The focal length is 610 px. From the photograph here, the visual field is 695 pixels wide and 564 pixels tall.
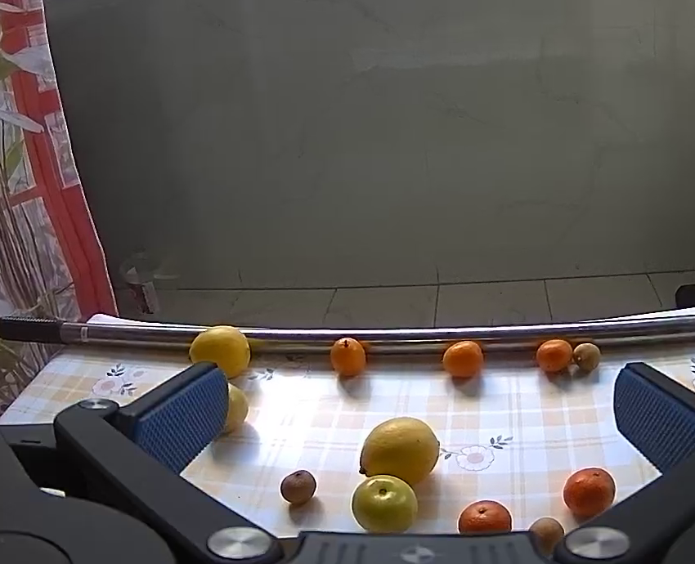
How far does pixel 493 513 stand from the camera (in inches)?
15.29

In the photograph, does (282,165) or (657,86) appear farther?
(282,165)

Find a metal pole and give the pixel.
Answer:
(423, 334)

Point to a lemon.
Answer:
(220, 351)

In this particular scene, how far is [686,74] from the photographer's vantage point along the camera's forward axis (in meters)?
1.252

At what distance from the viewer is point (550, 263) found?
1.570m

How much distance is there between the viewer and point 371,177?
5.119 feet

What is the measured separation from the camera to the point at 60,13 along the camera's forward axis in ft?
4.970

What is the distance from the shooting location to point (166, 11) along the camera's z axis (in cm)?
145.4

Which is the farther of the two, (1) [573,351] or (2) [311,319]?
(2) [311,319]

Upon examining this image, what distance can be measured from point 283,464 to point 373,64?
1146 millimetres

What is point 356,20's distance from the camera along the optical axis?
1.374m

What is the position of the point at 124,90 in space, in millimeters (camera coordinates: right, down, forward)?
(-642, -523, 1586)

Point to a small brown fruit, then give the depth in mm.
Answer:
(586, 355), 539 mm

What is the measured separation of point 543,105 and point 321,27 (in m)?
0.577

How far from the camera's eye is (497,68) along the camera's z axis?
135.7cm

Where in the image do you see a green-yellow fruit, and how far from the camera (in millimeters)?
[383, 504], 406 millimeters

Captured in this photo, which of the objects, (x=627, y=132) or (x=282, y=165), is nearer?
(x=627, y=132)

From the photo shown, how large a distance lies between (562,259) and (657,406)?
1543 millimetres

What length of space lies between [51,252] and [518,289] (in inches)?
45.08

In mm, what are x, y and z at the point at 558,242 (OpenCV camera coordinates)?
(552, -100, 1538)
